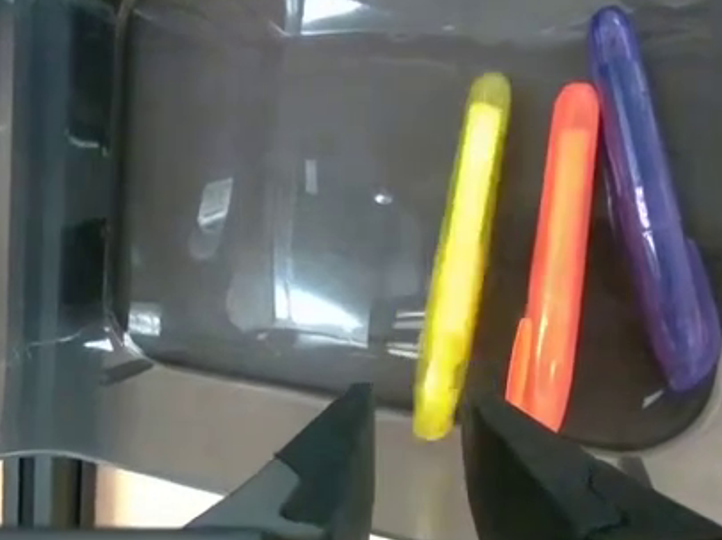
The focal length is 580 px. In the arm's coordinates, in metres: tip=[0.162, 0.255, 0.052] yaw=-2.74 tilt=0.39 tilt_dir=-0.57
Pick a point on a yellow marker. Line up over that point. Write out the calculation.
Yellow marker: at (466, 228)
Where the gripper would land: (446, 388)
Offset right in the picture: about 0.005 m
Offset up in the picture: about 0.039 m
Picture right, in the arm's axes = (cos(yaw), sin(yaw)) = (cos(-2.74), sin(-2.74)) = (-0.920, -0.391)
Picture up, in the arm's axes = (-sin(yaw), cos(yaw)) = (0.391, -0.920)
Move = offset right * picture right + offset up * picture up = 0.005 * (-0.920, -0.391) + 0.039 * (0.391, -0.920) = (0.011, -0.038) m
New position = tip + move = (0.162, 0.255) + (0.011, -0.038) = (0.173, 0.217) m
Distance to move = sqrt(0.011^2 + (-0.038)^2) = 0.040 m
Already lined up (within 0.02 m)? 0.040 >= 0.02, so no
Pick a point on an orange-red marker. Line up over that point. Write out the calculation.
Orange-red marker: at (541, 365)
Where the gripper would land: (446, 388)
Offset right in the picture: about 0.022 m
Offset up in the picture: about 0.006 m
Picture right, in the arm's axes = (cos(yaw), sin(yaw)) = (cos(-2.74), sin(-2.74)) = (-0.920, -0.391)
Picture up, in the arm's axes = (-sin(yaw), cos(yaw)) = (0.391, -0.920)
Move = offset right * picture right + offset up * picture up = 0.022 * (-0.920, -0.391) + 0.006 * (0.391, -0.920) = (-0.018, -0.014) m
New position = tip + move = (0.162, 0.255) + (-0.018, -0.014) = (0.144, 0.241) m
Distance to move = sqrt((-0.018)^2 + (-0.014)^2) = 0.023 m
Already lined up (within 0.02 m)? 0.023 >= 0.02, so no
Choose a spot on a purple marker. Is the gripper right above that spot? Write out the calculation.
Purple marker: at (667, 274)
Where the gripper would land: (446, 388)
Offset right in the picture: about 0.052 m
Offset up in the picture: about 0.028 m
Picture right, in the arm's axes = (cos(yaw), sin(yaw)) = (cos(-2.74), sin(-2.74)) = (-0.920, -0.391)
Picture up, in the arm's axes = (-sin(yaw), cos(yaw)) = (0.391, -0.920)
Move = offset right * picture right + offset up * picture up = 0.052 * (-0.920, -0.391) + 0.028 * (0.391, -0.920) = (-0.037, -0.046) m
New position = tip + move = (0.162, 0.255) + (-0.037, -0.046) = (0.125, 0.209) m
Distance to move = sqrt((-0.037)^2 + (-0.046)^2) = 0.059 m
Lined up (within 0.02 m)? 0.059 >= 0.02, so no
